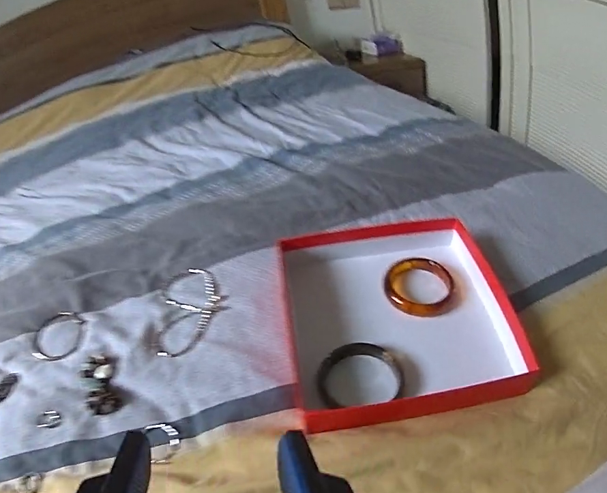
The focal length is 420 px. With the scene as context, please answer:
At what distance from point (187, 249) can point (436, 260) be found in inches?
11.75

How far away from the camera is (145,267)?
1.617 ft

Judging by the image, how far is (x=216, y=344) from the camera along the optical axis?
0.386 meters

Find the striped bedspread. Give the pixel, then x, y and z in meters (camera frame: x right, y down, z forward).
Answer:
(151, 160), at (-0.294, -0.181, 0.792)

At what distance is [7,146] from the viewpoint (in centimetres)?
113.7

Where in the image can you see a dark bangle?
[360,374]

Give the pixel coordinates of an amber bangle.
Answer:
(421,288)

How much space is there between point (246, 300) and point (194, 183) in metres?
0.313

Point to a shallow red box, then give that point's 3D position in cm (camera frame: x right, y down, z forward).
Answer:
[417, 406], at (9.1, 11.5, 29.5)

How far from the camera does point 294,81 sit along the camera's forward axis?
1172 millimetres

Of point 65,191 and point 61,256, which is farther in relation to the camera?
point 65,191

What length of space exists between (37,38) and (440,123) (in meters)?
1.587

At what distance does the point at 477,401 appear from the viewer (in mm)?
305

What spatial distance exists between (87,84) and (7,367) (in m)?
1.246

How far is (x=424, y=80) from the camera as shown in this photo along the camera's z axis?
5.893 ft

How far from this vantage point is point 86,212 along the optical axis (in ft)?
2.120

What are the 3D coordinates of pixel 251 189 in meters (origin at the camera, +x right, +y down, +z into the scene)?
(-0.075, -0.086, 0.619)

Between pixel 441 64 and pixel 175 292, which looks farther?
pixel 441 64

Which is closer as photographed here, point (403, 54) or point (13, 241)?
point (13, 241)

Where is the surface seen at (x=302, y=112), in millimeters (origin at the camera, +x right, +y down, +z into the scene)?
(8, -309, 933)

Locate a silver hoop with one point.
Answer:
(59, 335)

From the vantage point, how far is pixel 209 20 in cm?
162.2
